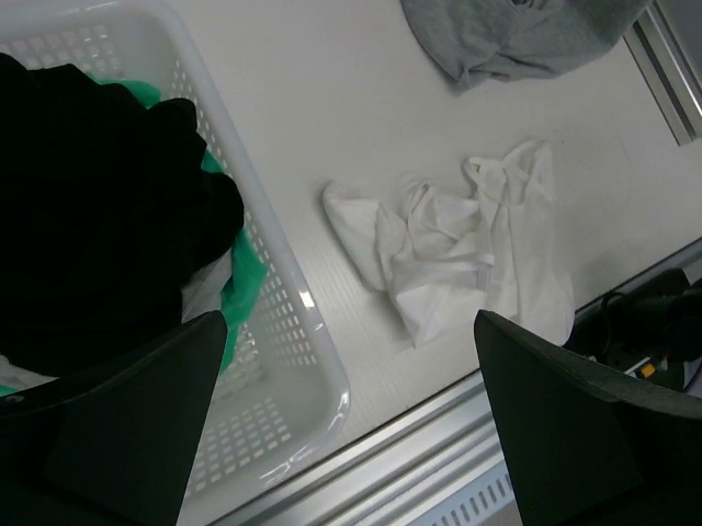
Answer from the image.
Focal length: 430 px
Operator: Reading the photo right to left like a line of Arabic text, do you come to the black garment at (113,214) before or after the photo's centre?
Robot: after
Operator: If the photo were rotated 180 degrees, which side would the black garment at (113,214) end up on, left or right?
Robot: right
